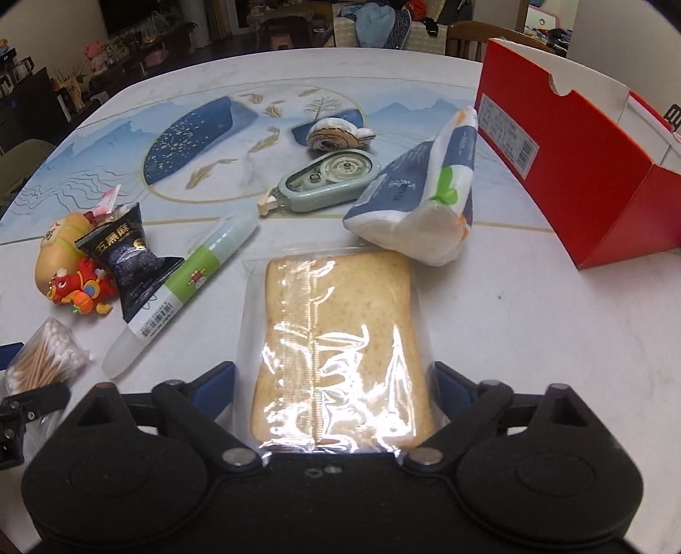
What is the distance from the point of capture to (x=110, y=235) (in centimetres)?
16.8

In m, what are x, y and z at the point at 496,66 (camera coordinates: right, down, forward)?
(0.151, -0.209, 0.212)

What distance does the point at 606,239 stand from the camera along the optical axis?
0.523 feet

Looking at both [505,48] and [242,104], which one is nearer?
[505,48]

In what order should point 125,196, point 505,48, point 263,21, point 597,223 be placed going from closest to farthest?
point 597,223, point 505,48, point 125,196, point 263,21

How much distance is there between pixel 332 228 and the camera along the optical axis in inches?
8.38

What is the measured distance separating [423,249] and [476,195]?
12.3 cm

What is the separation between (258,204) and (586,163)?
238 mm

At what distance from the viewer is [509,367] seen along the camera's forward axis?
0.156 m

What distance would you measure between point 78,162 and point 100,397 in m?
0.443

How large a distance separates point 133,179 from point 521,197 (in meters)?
0.371

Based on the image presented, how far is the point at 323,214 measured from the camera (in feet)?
0.722

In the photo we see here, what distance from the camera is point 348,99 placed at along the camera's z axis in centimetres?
32.6

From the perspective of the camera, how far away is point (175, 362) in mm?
164

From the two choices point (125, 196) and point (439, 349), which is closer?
point (439, 349)

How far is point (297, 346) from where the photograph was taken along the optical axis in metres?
0.131

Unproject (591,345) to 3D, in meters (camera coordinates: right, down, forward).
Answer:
(0.171, 0.036, 0.158)

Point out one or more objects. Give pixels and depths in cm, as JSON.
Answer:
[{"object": "white marble table", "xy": [532, 320], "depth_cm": 17.1}, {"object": "open red cardboard box", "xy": [566, 141], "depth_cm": 16.9}]
